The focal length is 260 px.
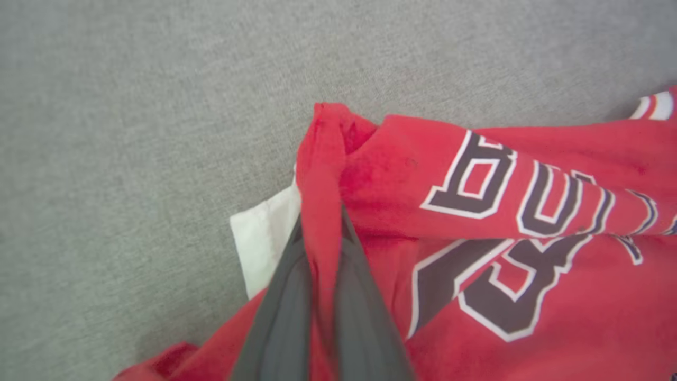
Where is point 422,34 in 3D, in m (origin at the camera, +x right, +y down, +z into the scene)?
(0.055, -0.095, 0.163)

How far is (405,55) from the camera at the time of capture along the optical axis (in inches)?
6.23

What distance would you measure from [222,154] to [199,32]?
79mm

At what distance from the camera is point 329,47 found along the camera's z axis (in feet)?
0.507

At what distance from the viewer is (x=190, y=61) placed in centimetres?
14.5

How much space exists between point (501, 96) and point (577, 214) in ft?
0.273

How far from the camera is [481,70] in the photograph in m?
0.162

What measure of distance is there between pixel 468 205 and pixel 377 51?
0.107 meters

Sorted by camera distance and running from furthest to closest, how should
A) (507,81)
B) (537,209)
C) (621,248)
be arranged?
(507,81), (621,248), (537,209)

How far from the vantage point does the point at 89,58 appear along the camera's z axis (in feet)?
0.464

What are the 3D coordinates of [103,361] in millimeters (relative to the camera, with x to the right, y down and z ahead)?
(-108, 83, 112)

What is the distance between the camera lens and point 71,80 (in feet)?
0.451

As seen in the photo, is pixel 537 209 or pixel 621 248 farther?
pixel 621 248

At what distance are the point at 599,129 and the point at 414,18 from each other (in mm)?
125

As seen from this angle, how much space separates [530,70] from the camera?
0.166m

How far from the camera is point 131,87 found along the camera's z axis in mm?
139

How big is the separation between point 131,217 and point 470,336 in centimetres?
16.9

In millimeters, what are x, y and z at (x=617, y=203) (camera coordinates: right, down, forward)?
(136, 11, 119)

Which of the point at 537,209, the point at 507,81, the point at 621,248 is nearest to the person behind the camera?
the point at 537,209

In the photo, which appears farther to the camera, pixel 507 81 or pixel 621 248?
pixel 507 81

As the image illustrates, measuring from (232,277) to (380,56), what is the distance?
14.8cm

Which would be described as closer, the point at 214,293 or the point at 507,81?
the point at 214,293

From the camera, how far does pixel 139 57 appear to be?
14.3 centimetres
